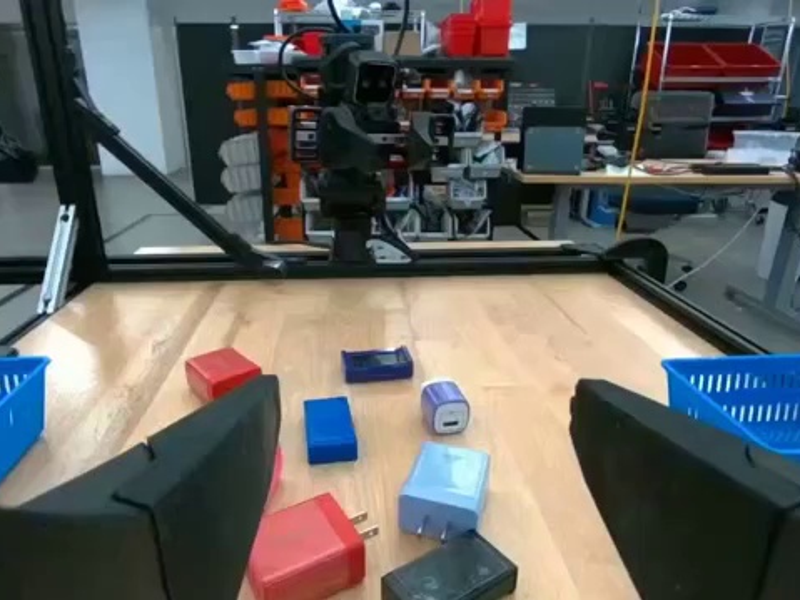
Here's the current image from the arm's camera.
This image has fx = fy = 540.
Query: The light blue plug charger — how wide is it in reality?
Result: ~4.7 centimetres
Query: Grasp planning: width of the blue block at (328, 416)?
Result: ~3.3 centimetres
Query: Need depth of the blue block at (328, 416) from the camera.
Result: ~39.8 centimetres
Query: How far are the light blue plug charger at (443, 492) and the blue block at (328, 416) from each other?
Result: ~12.0 centimetres
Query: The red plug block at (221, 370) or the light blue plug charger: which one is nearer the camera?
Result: the light blue plug charger
